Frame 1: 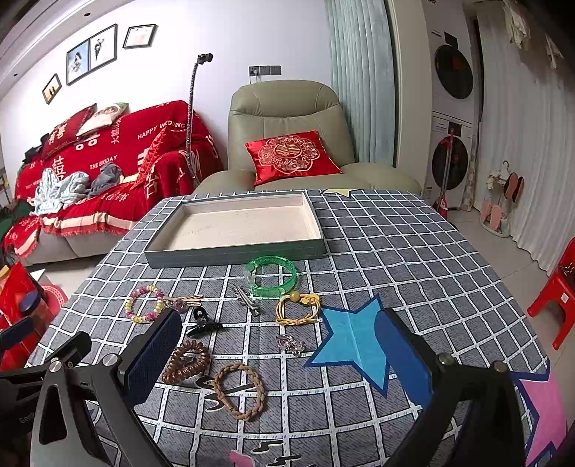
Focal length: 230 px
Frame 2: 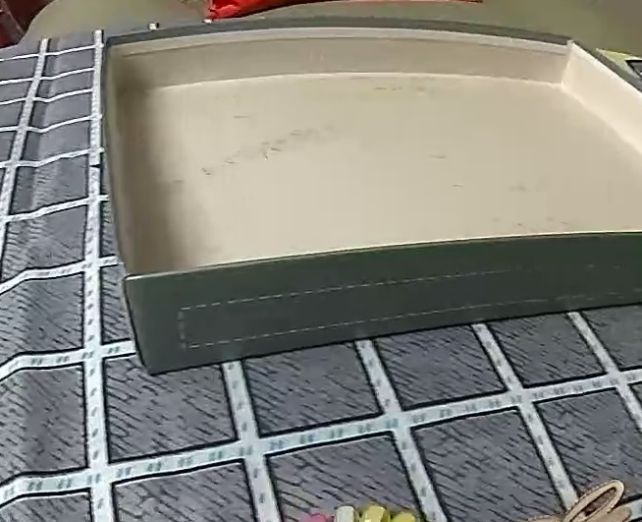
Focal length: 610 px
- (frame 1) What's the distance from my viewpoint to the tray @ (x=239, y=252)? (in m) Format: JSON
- {"result_m": 0.331}
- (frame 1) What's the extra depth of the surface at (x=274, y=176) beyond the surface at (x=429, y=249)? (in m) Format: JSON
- {"result_m": 0.659}
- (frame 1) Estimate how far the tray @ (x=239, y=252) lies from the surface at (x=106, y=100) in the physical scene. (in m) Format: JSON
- {"result_m": 2.241}
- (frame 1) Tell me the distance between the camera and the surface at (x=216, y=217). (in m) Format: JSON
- {"result_m": 0.485}
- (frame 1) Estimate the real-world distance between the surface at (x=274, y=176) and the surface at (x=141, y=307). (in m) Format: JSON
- {"result_m": 0.852}
